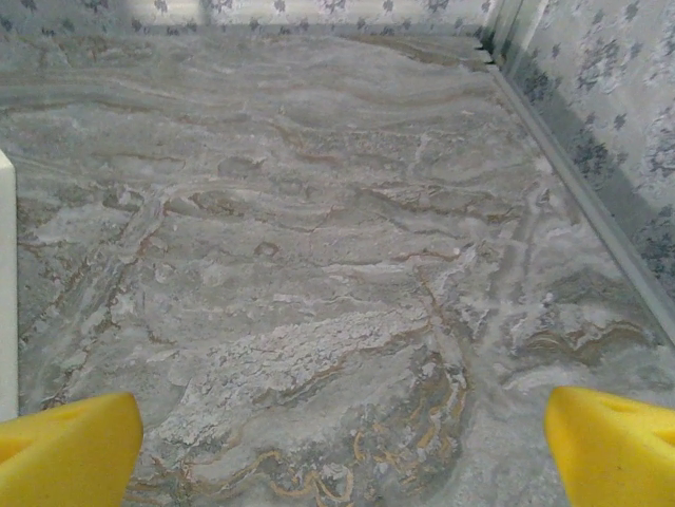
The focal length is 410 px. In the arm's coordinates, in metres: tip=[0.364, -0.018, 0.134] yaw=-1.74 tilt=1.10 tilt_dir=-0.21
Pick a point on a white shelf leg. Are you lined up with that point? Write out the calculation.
White shelf leg: pixel (6, 286)
Spot straight below the gripper: (323, 490)
Offset right in the picture ≈ -0.180 m
Offset up in the picture ≈ 0.099 m
Picture right, in the arm's axes = (cos(yaw), sin(yaw)) = (cos(-1.74), sin(-1.74)) = (-0.168, -0.986)
Picture up, in the arm's axes = (-sin(yaw), cos(yaw)) = (0.986, -0.168)
Move = offset right · picture right + offset up · picture up = -0.180 · (-0.168, -0.986) + 0.099 · (0.986, -0.168) = (0.128, 0.161) m
New position = tip + move = (0.364, -0.018) + (0.128, 0.161) = (0.492, 0.143) m
Length of the move = √(0.128² + 0.161²) = 0.206 m
Lined up (within 0.02 m)? 0.206 ≥ 0.02, so no
